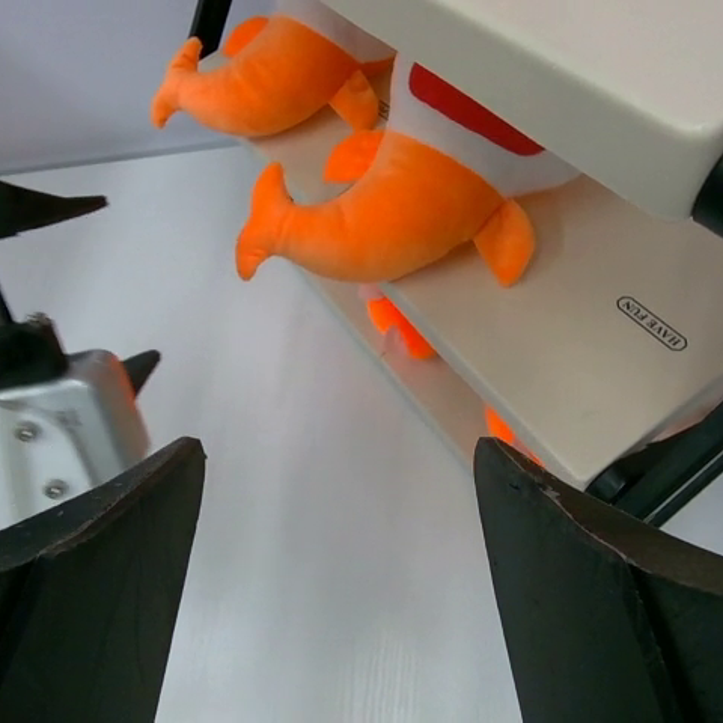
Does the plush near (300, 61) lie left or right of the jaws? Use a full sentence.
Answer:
Horizontally, the plush near (300, 61) is offset from the gripper to the left.
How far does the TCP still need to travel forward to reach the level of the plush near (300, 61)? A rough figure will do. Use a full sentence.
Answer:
The approach depth from the fingertips to the plush near (300, 61) is about 324 mm.
